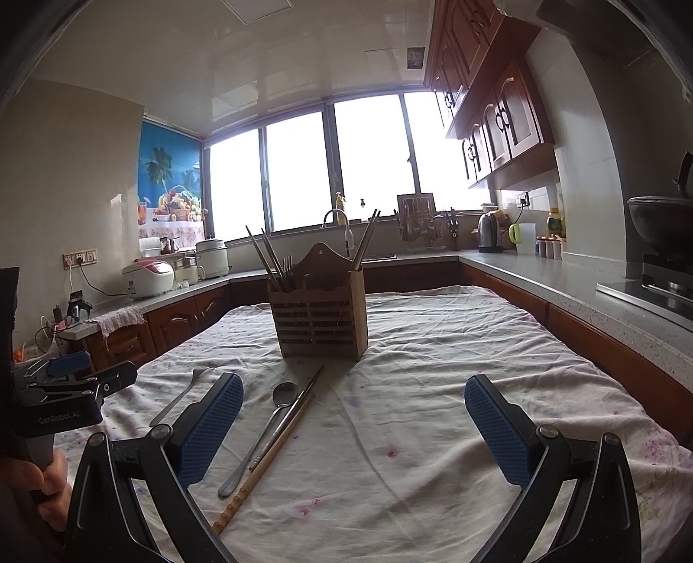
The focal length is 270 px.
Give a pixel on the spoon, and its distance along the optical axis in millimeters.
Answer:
(264,429), 250 millimeters

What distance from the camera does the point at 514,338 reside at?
1.252ft

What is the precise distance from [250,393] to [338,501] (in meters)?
0.22

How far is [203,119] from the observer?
5.896ft

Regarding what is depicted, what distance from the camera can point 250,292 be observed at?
1.62 metres

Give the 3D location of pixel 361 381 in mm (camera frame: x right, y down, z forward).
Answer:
(13, 111, 342)

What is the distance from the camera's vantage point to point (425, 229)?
172.2 centimetres

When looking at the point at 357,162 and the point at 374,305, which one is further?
the point at 357,162

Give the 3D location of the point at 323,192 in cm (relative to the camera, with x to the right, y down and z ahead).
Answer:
(-24.3, -89.7, 216.7)

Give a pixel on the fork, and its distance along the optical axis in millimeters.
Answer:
(180, 399), 311 millimeters

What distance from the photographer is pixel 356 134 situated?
201.4cm

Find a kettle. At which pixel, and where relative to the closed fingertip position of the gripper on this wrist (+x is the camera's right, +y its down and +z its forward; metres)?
(490, 232), offset (0.780, -0.404, 1.209)

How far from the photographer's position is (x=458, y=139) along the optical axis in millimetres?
1729

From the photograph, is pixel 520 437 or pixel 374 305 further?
pixel 374 305

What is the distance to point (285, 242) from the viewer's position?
2.12 m

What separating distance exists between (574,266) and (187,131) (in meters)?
3.07

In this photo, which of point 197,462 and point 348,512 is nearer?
point 197,462

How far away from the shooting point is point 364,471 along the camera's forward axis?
7.36 inches

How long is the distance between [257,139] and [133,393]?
254.7 cm

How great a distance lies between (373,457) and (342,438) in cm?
4.1

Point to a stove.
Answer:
[665,279]
